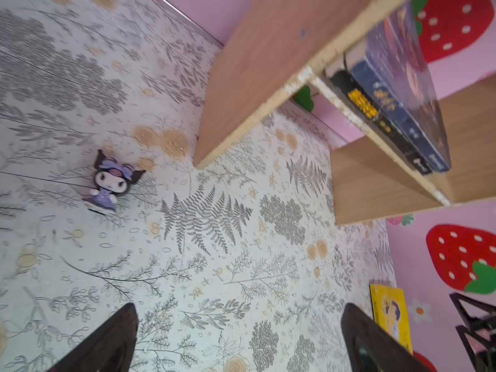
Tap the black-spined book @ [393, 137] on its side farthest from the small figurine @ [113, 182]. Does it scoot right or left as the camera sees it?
left
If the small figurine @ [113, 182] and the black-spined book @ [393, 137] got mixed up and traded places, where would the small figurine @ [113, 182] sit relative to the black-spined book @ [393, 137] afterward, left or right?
right
